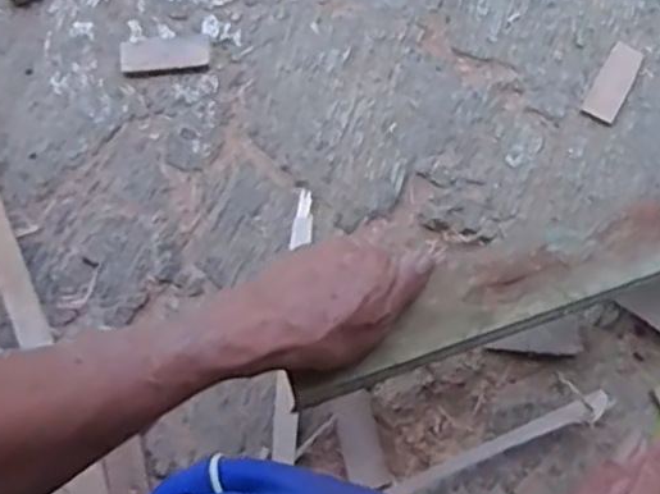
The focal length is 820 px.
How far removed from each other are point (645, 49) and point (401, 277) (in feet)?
1.119

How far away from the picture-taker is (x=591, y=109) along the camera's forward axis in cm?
69.1

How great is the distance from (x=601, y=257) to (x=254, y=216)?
289mm

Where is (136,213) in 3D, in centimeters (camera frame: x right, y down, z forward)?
(-15.9, -3.1, 71.5)

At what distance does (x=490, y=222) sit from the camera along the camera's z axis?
0.682 metres

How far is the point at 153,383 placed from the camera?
0.454 meters

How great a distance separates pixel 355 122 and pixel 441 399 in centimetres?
24.5

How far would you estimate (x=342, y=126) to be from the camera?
2.333ft

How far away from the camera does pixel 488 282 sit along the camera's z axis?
0.566m

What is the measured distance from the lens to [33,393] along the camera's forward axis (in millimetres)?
423

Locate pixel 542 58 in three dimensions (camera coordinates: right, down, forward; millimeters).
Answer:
(191, -169, 708)

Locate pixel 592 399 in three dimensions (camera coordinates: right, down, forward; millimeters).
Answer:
(200, 115, 612)

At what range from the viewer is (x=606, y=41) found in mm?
701

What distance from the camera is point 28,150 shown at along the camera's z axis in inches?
28.76

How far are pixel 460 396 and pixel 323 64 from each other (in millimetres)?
310

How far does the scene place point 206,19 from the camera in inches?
29.35

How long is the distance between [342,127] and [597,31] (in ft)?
0.802
